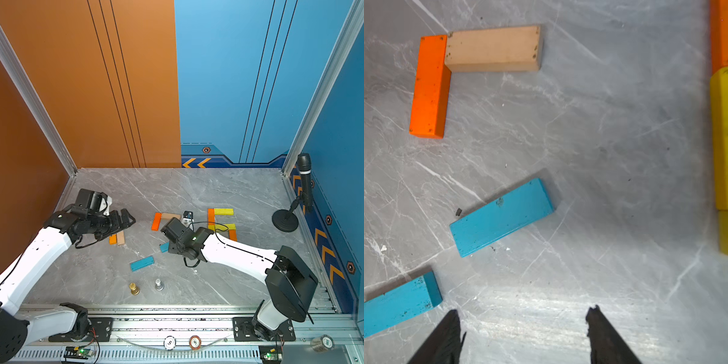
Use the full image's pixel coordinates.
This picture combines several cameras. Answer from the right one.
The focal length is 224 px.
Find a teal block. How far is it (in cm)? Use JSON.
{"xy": [502, 217], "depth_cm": 18.7}
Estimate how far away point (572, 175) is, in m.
0.188
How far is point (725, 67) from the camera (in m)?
0.151
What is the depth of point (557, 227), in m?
0.189
